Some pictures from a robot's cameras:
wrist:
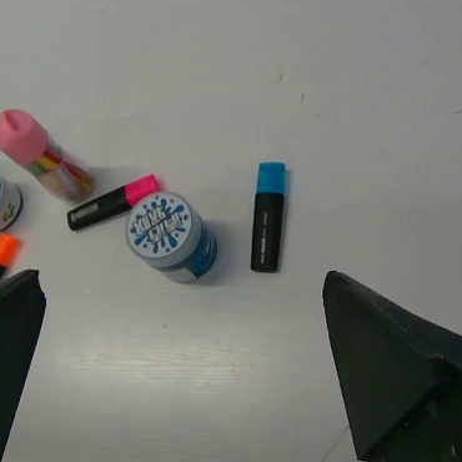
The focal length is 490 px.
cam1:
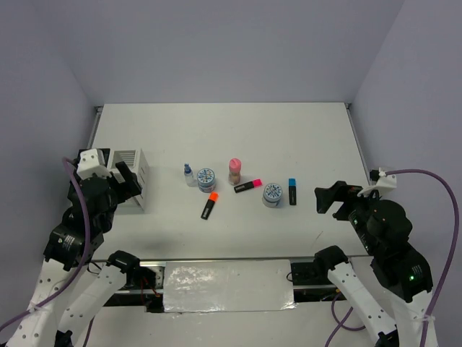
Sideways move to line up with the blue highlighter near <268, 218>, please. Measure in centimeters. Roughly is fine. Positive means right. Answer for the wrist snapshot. +7
